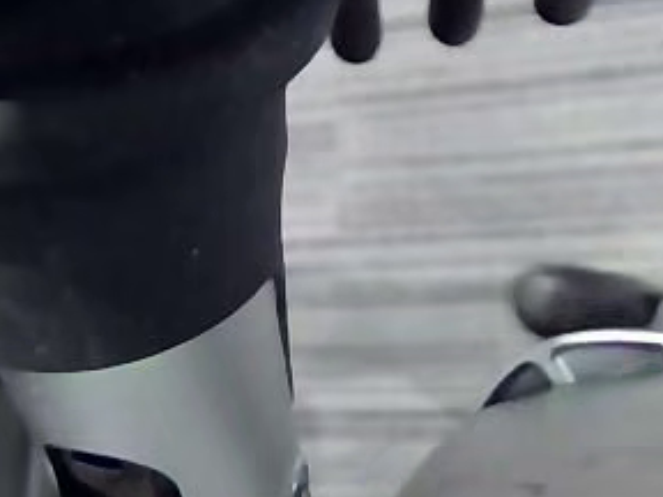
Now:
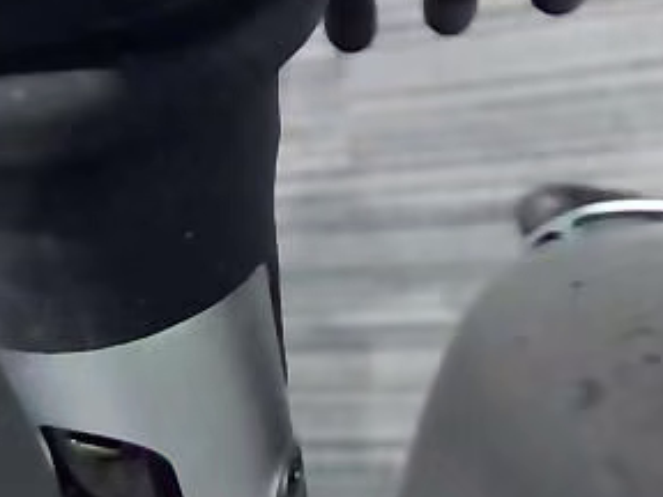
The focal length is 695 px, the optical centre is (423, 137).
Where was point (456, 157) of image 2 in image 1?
[450, 233]
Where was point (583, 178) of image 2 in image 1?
[582, 258]
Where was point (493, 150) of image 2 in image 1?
[488, 228]
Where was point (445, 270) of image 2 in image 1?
[435, 353]
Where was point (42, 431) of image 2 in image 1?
on the gripper
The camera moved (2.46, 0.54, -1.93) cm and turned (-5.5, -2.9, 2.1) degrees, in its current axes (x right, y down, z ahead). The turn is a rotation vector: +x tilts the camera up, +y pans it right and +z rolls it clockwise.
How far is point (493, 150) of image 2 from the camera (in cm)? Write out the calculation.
In image 1: (488, 228)
Lens distortion: small
Corrected for the turn = (488, 228) rotated by (5.5, 2.9, -2.1) degrees = (525, 158)
Shift in x = 525 - 493 = 32 px
Pixels from centre = 525 - 423 = 102 px
Depth = (focal length * move right - pixels from centre * move ahead) / shift = (695 * 2.46 - 102 * (-1.93)) / 32 = (1709.7 - (-196.86)) / 32 = 1906.56 / 32 = 59.6 cm
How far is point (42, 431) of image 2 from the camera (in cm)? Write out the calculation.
In image 1: it moves with the camera, so can't triangulate
Estimated depth ≈ 6.7 cm
